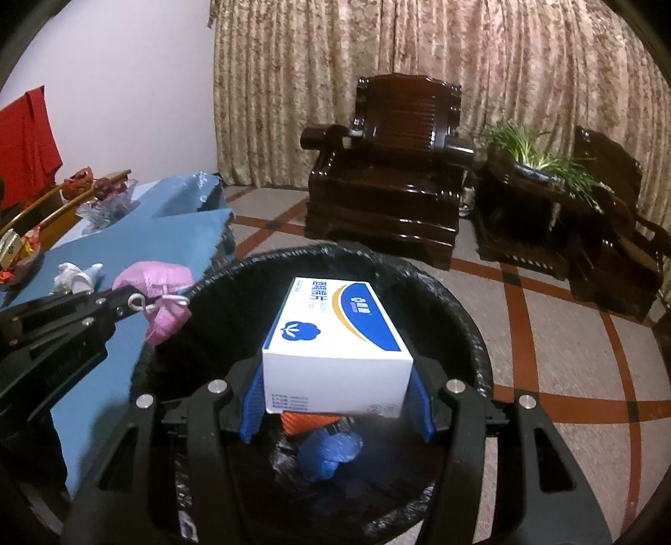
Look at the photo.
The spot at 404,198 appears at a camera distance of 110.3 cm.
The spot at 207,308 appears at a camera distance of 28.4 cm.
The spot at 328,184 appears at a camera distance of 121.6 cm.
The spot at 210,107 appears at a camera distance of 193.7 cm.
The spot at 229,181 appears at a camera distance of 240.6 cm.
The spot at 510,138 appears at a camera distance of 104.4 cm.
